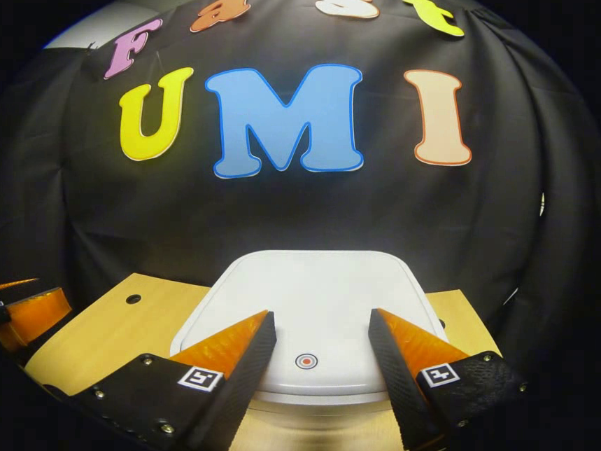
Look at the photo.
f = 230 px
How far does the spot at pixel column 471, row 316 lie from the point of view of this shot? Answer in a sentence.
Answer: The spot at pixel column 471, row 316 sits 41.4 centimeters from the camera.
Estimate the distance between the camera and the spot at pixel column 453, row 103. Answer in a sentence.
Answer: Looking through the camera, the spot at pixel column 453, row 103 is about 36.6 centimeters away.
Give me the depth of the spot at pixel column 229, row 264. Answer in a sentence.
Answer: From the viewpoint of this photo, the spot at pixel column 229, row 264 is 55.0 centimeters away.
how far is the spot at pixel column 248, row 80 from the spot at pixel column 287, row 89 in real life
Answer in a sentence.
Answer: The real-world distance between the spot at pixel column 287, row 89 and the spot at pixel column 248, row 80 is approximately 9.4 centimeters.
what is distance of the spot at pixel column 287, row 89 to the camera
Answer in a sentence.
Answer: The estimated depth of the spot at pixel column 287, row 89 from the camera is 38.9 centimeters.
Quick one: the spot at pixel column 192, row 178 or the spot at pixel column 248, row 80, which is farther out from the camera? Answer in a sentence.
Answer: Between the spot at pixel column 248, row 80 and the spot at pixel column 192, row 178, the more distant from the lens is the spot at pixel column 192, row 178.
